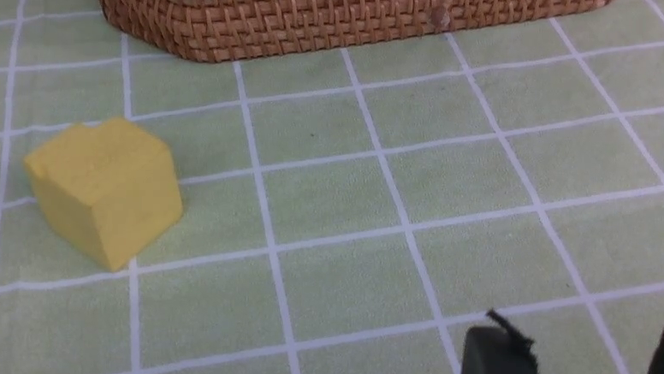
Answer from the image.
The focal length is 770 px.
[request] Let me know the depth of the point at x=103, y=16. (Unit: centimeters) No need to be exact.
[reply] 36 centimeters from the camera.
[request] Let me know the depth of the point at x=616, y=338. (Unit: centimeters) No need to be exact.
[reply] 24 centimeters from the camera.
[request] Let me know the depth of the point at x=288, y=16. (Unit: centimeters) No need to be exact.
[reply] 32 centimeters from the camera.
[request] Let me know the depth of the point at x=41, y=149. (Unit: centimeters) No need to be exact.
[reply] 25 centimeters from the camera.
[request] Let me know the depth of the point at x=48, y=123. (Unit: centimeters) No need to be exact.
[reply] 31 centimeters from the camera.
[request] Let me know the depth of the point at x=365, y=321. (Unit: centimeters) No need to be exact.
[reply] 25 centimeters from the camera.
